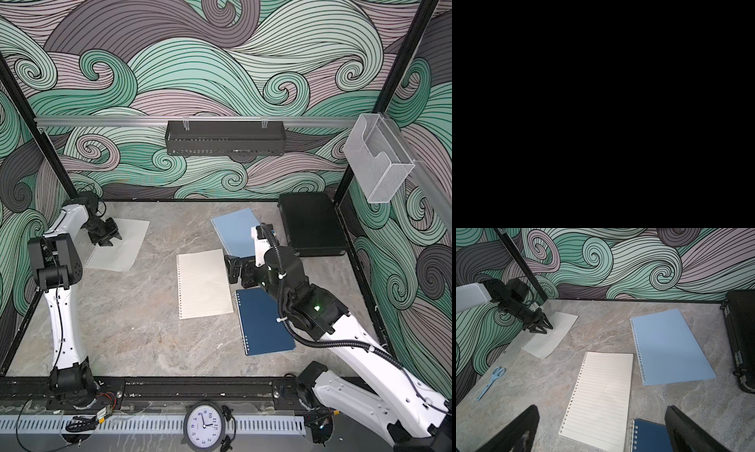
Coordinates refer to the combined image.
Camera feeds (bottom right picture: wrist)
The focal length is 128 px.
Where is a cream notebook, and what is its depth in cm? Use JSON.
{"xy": [602, 385], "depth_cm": 40.2}
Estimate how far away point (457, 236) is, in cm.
50.6
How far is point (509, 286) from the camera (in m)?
0.480
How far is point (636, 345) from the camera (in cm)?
45.7
